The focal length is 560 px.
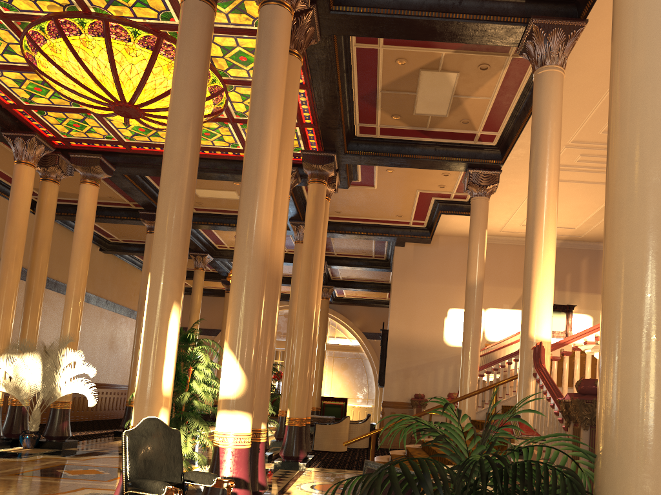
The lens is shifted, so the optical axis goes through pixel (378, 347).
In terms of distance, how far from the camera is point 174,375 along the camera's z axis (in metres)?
5.65

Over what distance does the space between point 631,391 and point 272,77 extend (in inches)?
202

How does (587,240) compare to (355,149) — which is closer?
(355,149)

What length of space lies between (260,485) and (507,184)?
9.19m

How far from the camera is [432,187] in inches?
501

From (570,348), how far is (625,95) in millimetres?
4511

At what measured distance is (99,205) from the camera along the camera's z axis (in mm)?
15450

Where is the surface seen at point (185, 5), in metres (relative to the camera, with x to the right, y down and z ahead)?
(-2.01, -3.55, 5.82)

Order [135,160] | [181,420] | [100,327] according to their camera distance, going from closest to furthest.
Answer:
1. [181,420]
2. [135,160]
3. [100,327]

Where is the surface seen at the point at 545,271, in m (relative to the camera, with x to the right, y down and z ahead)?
(1.93, -0.87, 6.41)

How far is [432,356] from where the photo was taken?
53.4 ft

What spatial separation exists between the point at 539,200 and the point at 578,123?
13.8ft

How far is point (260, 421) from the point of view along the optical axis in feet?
20.6

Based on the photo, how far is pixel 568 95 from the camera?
889 cm

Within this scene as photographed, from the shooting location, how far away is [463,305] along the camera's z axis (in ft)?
53.9

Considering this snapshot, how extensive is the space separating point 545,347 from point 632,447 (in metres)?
4.41

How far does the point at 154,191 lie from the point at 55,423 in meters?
6.17

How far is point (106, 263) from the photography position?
20.1 m

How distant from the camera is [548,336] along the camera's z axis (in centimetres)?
637

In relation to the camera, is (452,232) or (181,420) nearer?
(181,420)

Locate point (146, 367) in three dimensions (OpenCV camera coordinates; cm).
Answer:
(-221, 19, 545)

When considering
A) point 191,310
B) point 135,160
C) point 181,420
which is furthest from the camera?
point 191,310
